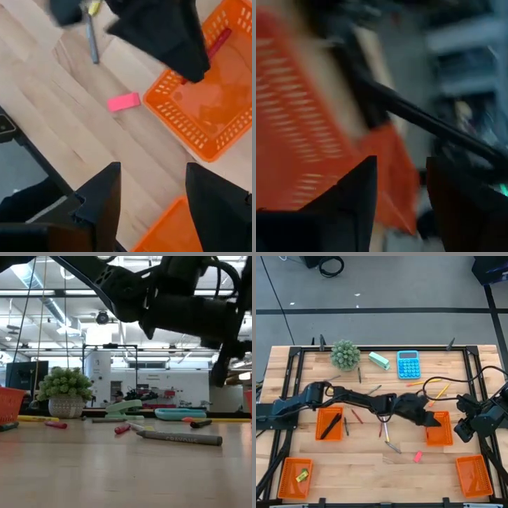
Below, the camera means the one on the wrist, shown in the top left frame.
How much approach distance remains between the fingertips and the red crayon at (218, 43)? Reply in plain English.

I'd say 231 millimetres.

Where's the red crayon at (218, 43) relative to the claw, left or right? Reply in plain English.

The red crayon at (218, 43)? right.

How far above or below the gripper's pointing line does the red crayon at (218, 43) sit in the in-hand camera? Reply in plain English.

49 millimetres up in the wrist view.

